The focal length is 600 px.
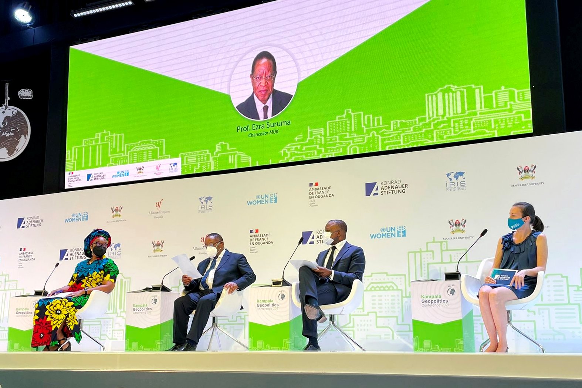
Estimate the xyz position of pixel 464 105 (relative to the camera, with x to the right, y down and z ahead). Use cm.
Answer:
(138, -70, 478)

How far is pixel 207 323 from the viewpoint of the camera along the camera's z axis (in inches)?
202

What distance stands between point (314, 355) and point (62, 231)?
4.42 meters

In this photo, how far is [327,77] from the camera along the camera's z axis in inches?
210

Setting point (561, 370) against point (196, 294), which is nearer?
point (561, 370)

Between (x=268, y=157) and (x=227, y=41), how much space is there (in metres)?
1.27

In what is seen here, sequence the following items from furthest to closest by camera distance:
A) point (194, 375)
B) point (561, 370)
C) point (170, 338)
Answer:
point (170, 338), point (194, 375), point (561, 370)

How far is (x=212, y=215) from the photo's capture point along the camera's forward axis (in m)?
5.43

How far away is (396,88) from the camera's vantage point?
5043mm

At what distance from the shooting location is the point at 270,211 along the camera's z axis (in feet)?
17.1

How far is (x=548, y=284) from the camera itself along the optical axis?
4230mm

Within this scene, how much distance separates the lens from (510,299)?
150 inches

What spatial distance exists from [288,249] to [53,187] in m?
2.91

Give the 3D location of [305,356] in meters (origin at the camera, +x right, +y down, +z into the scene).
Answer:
(0.06, 0.64, 2.38)

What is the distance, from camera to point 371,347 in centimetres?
465

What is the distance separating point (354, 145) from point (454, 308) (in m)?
1.70

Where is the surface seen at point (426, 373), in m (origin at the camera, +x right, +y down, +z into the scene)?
(0.48, 0.64, 2.13)

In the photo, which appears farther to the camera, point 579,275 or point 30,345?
point 30,345

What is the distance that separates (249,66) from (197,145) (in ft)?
2.97

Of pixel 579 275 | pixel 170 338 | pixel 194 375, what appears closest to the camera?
pixel 194 375

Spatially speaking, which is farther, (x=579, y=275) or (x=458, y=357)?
(x=579, y=275)

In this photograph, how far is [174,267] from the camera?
5488 millimetres

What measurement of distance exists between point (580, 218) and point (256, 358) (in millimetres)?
2808
